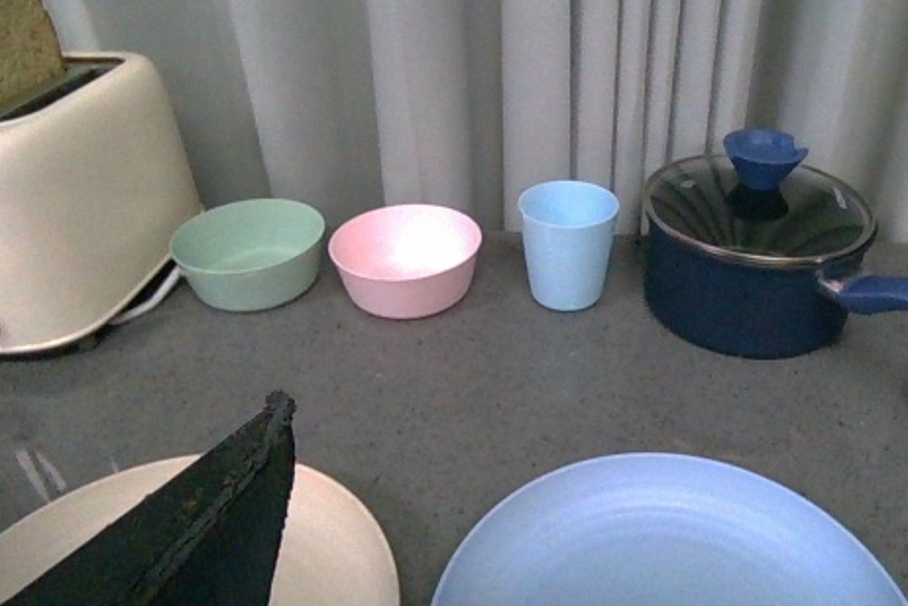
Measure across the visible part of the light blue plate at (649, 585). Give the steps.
Actual size ≈ 21.4 cm
Edges: (439, 585), (895, 585)
Size in pixels = 895 - 439 = 456 px
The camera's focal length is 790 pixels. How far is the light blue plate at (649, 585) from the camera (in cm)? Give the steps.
Distance from the camera = focal length · actual size / size in pixels = 790 · 21.4 / 456 = 37.1 cm
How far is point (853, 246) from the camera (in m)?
0.526
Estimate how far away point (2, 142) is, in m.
0.480
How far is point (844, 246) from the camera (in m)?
0.525
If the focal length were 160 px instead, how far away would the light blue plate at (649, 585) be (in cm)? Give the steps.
Distance from the camera = focal length · actual size / size in pixels = 160 · 21.4 / 456 = 7.5 cm
